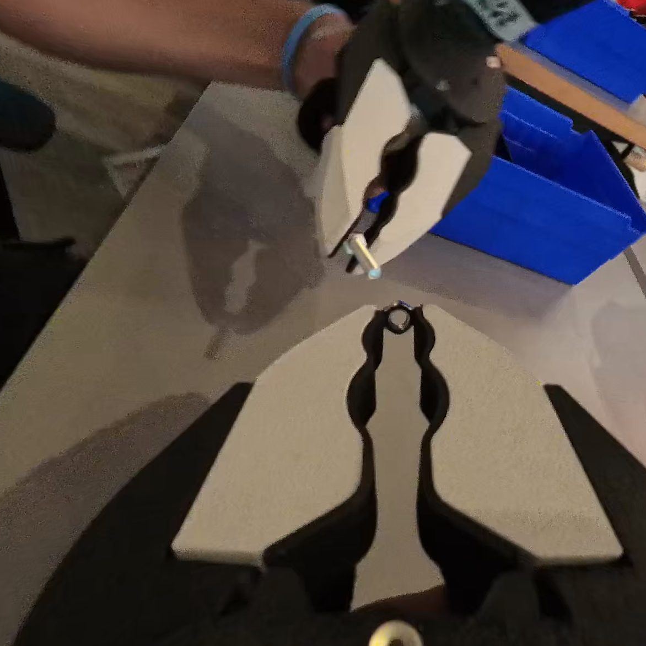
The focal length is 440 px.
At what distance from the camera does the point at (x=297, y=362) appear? Estimated at 10.3 centimetres.
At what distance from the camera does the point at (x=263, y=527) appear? Estimated at 6.7 centimetres.
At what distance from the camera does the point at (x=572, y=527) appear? Estimated at 5.9 centimetres.
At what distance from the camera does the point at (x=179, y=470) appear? Estimated at 7.9 centimetres.
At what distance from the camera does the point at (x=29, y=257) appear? Estimated at 46.6 centimetres.
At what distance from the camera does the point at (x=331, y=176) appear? Estimated at 20.2 centimetres.
